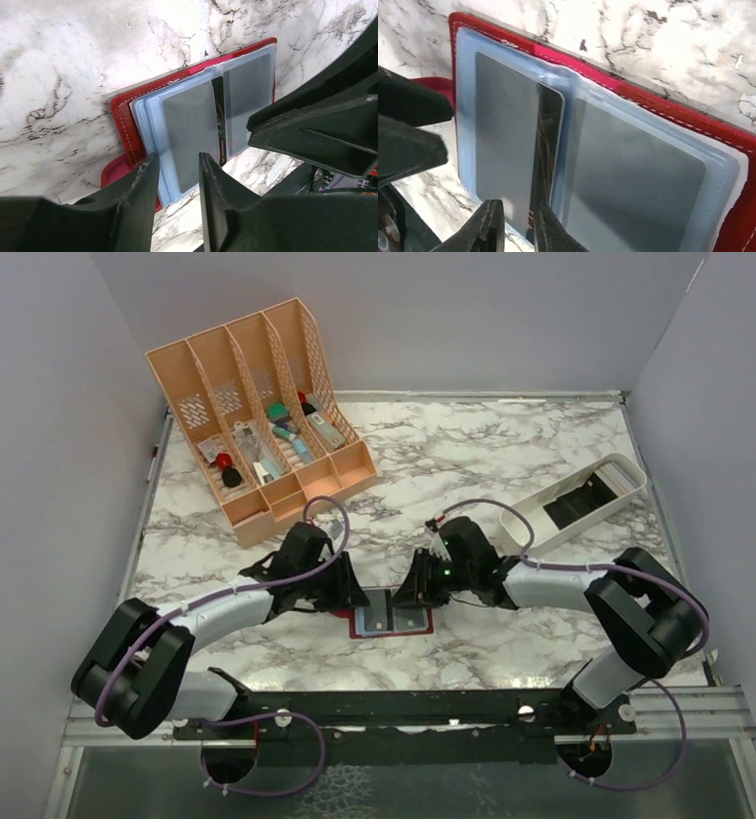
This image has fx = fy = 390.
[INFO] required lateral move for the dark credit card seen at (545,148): right
